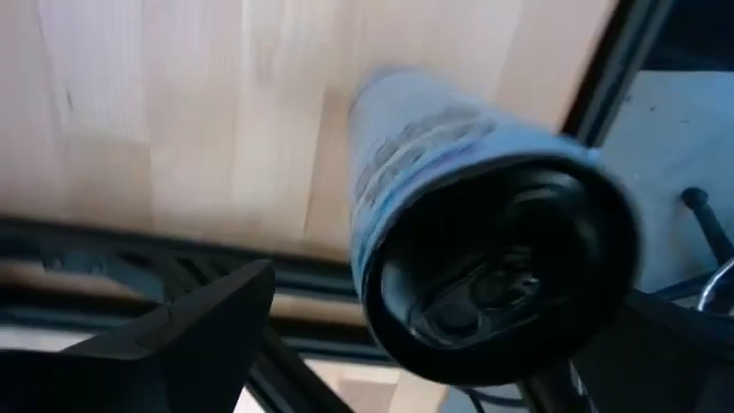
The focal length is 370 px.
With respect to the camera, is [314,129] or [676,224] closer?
[314,129]

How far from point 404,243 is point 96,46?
208 millimetres

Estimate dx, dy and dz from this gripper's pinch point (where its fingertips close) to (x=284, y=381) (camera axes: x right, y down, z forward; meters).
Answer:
(-0.049, 0.058, 0.057)

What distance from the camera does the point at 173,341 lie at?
6.2 centimetres

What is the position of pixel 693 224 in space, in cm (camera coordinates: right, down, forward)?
(109.8, 4.7, 124.7)

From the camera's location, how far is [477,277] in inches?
3.24

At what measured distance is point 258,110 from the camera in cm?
21.3

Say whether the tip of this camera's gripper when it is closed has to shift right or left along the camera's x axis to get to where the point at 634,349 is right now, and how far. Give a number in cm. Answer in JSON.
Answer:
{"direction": "right", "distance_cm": 4.2}

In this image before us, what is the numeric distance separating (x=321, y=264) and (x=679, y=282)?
1610 mm

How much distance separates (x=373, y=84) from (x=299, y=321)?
0.582 feet

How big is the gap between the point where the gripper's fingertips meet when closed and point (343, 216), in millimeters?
143

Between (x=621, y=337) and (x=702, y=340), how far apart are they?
1.6 centimetres

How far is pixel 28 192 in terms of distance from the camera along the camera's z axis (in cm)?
22.2

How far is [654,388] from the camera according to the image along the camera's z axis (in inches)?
2.68

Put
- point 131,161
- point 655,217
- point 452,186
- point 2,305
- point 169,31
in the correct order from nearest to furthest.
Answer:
point 452,186 → point 169,31 → point 131,161 → point 2,305 → point 655,217

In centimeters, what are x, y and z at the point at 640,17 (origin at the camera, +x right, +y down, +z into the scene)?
(15.0, -10.7, 20.3)

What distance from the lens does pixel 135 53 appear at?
0.19 meters

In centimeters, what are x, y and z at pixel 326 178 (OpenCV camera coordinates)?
(-2.8, -2.0, 23.6)

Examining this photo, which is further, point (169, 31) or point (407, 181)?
point (169, 31)

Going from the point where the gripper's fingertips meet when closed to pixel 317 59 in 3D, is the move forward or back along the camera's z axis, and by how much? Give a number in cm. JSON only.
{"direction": "forward", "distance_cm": 9.4}

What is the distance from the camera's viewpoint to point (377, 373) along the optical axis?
0.991ft

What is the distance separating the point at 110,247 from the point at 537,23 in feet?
0.93

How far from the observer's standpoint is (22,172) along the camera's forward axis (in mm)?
216

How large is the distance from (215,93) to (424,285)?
178 millimetres

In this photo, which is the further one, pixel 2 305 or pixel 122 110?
pixel 2 305

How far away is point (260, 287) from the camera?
0.316ft

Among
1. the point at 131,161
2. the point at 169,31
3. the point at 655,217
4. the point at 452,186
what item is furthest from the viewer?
the point at 655,217
